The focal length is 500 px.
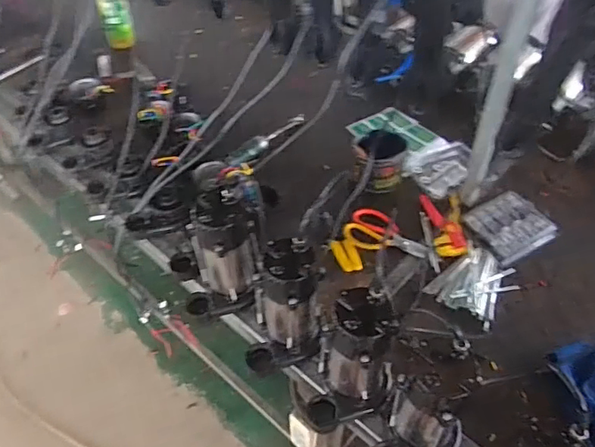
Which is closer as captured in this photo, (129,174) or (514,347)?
(514,347)

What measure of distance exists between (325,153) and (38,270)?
1270mm

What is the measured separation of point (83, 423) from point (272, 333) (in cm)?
117.1

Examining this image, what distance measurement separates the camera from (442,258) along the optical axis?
3.464 feet

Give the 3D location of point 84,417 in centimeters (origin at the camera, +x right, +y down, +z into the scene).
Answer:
(-72.9, 66.5, 170.7)

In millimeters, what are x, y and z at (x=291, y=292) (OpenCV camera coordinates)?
(-9, 106, 772)

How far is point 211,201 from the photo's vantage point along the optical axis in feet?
2.795

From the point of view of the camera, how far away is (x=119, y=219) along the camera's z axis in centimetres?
114.3

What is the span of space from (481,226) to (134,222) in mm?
756

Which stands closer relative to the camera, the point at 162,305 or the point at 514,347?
the point at 514,347

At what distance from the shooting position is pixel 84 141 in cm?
125.7

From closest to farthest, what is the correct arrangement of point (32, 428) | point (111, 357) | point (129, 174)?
point (129, 174) → point (32, 428) → point (111, 357)

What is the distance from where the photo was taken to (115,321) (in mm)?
1859

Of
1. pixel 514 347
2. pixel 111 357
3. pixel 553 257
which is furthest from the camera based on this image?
pixel 111 357

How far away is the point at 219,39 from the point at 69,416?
53.07 inches

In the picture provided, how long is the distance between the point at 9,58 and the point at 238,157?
40.02 inches

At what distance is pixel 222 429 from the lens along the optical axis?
161.0cm

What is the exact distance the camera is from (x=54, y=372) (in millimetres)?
1741

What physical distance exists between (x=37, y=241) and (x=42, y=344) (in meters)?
0.496

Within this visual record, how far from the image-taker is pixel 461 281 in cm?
100.9

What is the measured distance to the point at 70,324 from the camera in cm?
182.5

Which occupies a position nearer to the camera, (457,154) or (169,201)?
(169,201)

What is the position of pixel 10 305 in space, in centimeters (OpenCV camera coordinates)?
(-106.7, 30.5, 185.3)
